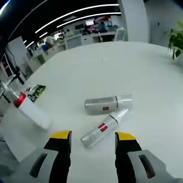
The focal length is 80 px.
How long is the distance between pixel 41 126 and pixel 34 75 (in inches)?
25.03

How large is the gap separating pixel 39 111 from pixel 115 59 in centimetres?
43.5

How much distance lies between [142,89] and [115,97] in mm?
117

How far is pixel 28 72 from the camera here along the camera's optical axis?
10.302ft

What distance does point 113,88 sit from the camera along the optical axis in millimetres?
265

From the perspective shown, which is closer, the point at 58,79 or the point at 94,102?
the point at 94,102

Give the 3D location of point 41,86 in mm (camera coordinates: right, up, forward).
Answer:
(-283, 30, 392)

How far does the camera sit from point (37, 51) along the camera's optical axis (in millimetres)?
2555

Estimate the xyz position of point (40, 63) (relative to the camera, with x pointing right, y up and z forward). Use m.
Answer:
(-2.492, 1.386, 3.199)

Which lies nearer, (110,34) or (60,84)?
(60,84)

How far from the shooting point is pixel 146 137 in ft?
0.427

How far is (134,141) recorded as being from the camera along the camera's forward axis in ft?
0.211

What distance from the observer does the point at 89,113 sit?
21.6 cm

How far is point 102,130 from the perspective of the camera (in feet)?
0.486

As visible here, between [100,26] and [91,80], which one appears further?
[100,26]

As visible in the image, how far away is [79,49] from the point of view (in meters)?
0.790

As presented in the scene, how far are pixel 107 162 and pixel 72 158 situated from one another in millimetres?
81
